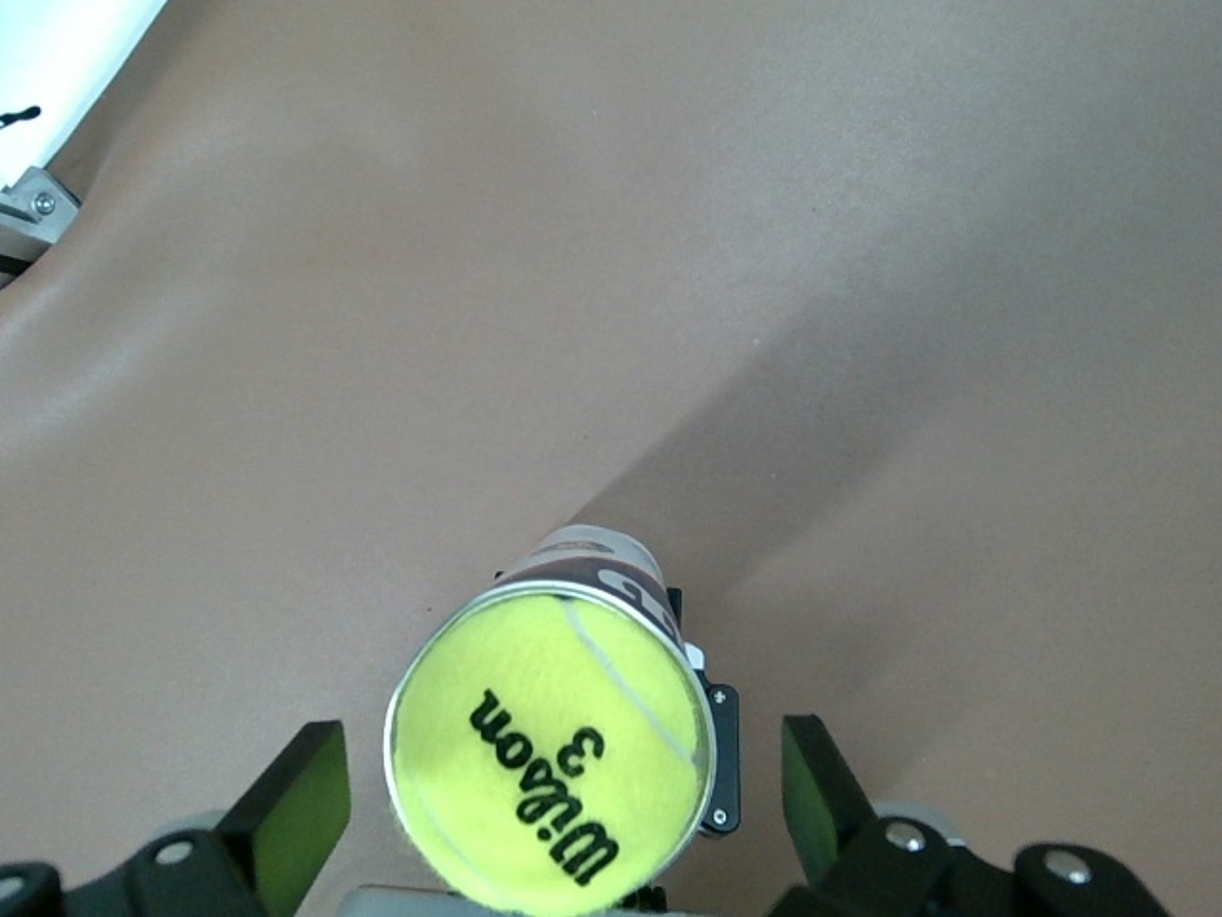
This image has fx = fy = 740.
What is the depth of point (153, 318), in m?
0.385
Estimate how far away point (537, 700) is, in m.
0.160
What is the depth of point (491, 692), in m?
0.160
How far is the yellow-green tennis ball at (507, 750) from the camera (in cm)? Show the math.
Actual size ≈ 7.1 cm
Edges: (387, 738), (710, 772)
Size in pixels = √((710 − 387)² + (772 − 738)²) = 325 px
Distance = focal length × actual size / size in pixels = 740 × 7.1 / 325 = 16.2 cm
